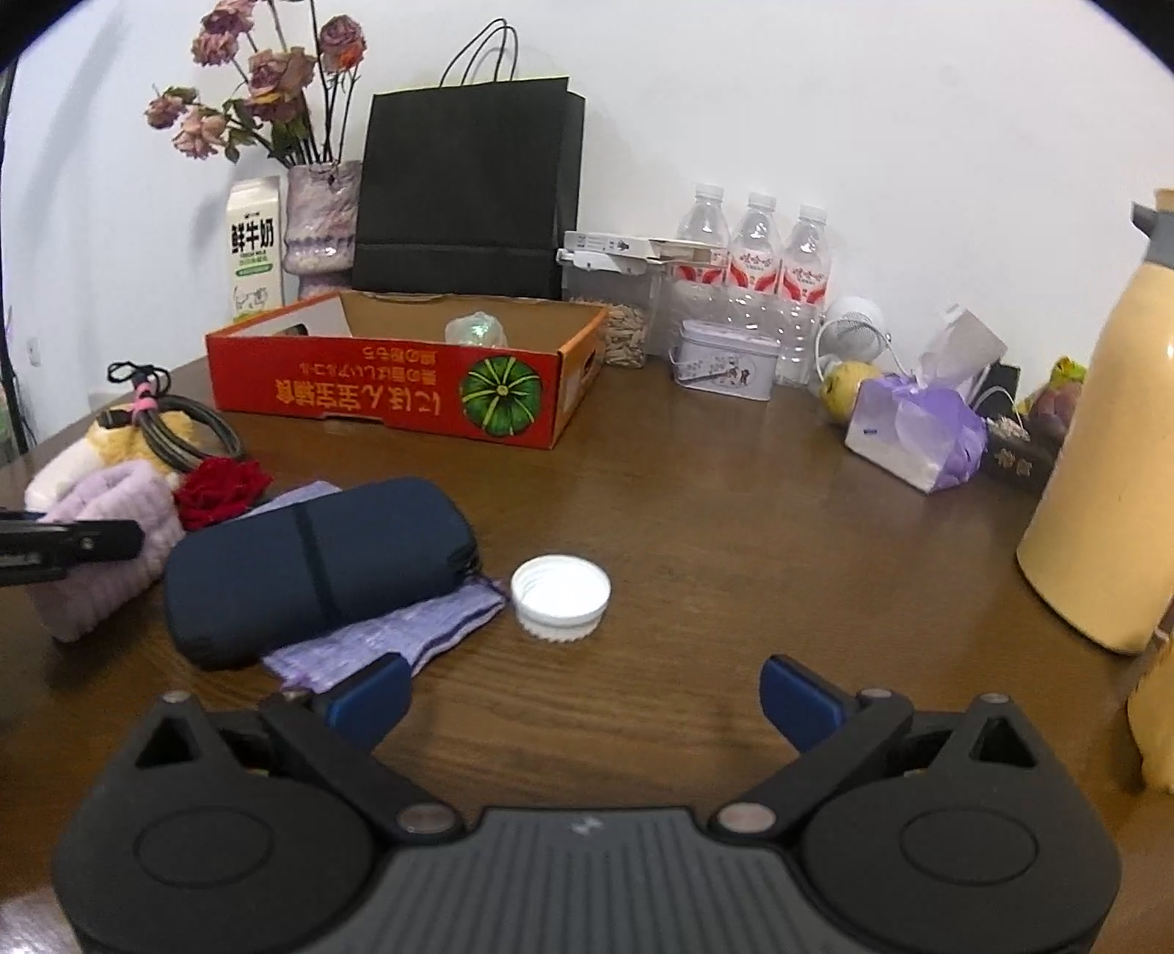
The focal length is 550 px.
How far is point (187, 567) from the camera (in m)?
0.18
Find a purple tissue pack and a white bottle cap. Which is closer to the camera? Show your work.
Purple tissue pack: pixel (918, 434), depth ~ 39.3 cm
White bottle cap: pixel (562, 588), depth ~ 22.7 cm
Compare the depths: 22.7 < 39.3
Closer to the camera: white bottle cap
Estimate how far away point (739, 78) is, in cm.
46.2
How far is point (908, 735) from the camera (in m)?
0.08
